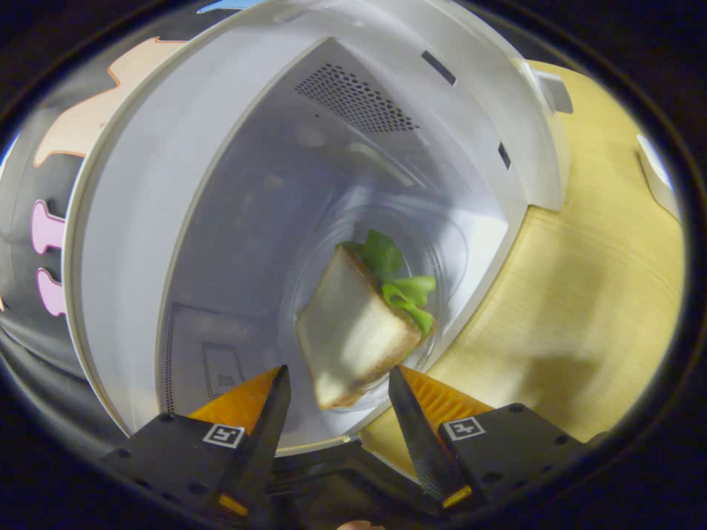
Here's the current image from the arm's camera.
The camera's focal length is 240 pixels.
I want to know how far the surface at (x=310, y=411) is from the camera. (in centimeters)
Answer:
18.3 centimeters.
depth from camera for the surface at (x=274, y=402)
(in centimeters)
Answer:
9.3 centimeters.
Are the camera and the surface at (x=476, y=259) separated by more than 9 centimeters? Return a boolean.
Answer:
True
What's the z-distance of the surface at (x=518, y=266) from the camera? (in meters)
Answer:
0.178 meters.
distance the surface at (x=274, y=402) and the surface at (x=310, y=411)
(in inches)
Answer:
4.8 inches.
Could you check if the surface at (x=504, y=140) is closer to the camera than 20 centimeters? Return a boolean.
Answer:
True
